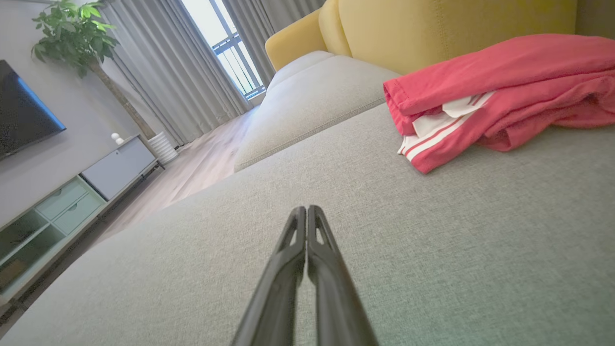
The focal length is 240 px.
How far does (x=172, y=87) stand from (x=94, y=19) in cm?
109.0

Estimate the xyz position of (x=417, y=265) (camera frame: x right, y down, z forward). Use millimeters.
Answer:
(76, 64, 164)

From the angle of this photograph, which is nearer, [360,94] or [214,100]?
[360,94]

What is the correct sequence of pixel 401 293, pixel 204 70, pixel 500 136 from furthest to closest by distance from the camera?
pixel 204 70, pixel 500 136, pixel 401 293

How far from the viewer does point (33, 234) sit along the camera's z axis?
153.1cm

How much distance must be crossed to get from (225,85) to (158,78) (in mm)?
948

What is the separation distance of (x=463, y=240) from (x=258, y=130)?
2.224 ft

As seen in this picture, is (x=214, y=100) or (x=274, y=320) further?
(x=214, y=100)

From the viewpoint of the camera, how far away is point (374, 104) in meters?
0.61

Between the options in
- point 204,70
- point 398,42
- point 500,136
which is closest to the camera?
point 500,136

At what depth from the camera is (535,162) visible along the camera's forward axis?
0.625ft

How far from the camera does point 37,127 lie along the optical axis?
205.3 cm

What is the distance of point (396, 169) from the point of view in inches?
9.92

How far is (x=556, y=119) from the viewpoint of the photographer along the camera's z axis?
19.6 cm

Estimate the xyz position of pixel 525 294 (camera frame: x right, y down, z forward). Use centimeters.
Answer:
(12.2, 6.8, 12.8)

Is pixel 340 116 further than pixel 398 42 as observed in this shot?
No

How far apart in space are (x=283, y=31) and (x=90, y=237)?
264.6 cm

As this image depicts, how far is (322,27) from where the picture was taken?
2.29m

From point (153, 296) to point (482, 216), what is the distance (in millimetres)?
323

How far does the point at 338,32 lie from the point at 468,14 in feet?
4.06

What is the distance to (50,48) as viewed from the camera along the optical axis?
2439mm

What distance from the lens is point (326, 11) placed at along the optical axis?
1.77 meters

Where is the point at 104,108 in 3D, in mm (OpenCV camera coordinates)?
(-2450, -779, 2917)
